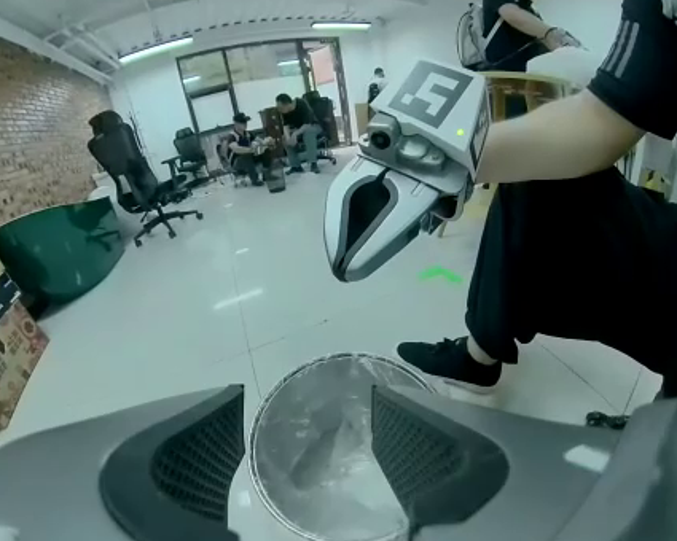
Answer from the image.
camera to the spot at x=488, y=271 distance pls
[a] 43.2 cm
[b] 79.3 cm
[a]

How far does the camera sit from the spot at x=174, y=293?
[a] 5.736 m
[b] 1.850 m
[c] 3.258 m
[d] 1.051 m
[d]

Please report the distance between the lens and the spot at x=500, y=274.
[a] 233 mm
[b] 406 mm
[b]

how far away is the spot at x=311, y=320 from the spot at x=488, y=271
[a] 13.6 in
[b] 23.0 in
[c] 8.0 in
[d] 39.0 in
[b]

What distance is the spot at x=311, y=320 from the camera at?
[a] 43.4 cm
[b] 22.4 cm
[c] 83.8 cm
[c]

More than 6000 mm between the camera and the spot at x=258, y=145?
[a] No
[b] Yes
[a]

